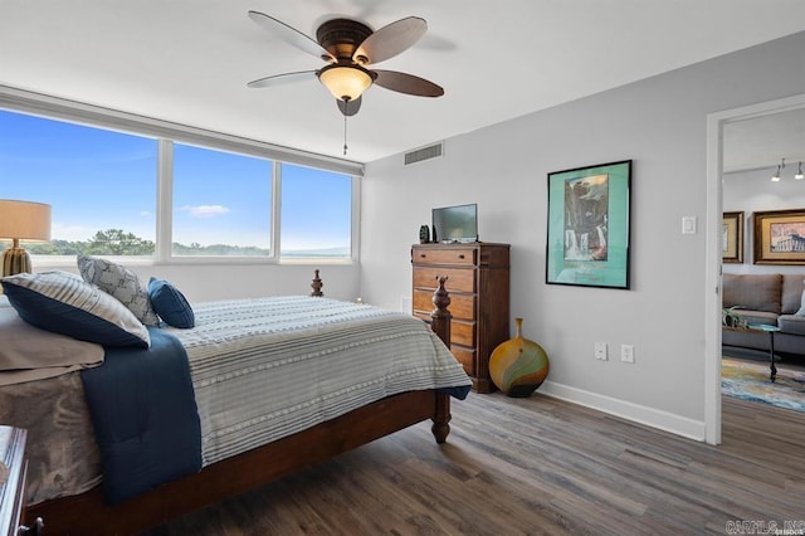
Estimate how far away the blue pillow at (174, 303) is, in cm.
196.8
